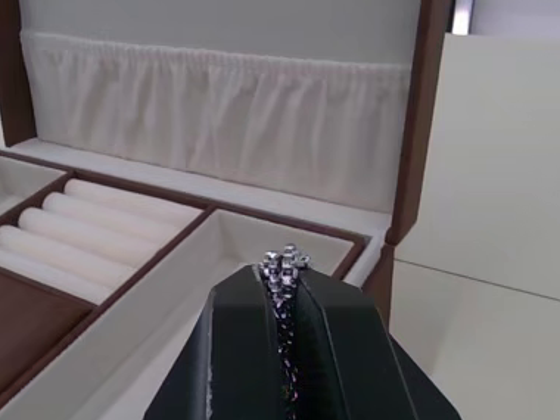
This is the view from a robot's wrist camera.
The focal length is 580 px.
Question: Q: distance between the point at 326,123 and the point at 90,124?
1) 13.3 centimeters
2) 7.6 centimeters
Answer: 1)

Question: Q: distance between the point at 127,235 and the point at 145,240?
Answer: 0.9 centimeters.

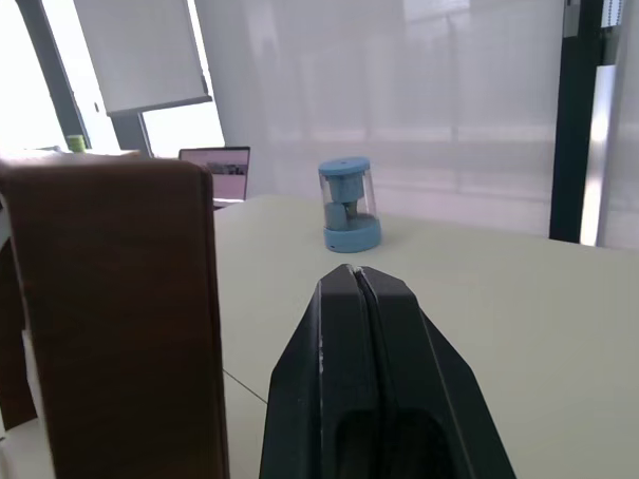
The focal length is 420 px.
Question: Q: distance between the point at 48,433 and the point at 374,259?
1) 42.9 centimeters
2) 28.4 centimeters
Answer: 1)

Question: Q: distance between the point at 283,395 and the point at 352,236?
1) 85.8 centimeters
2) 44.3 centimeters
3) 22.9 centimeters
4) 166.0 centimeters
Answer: 2)

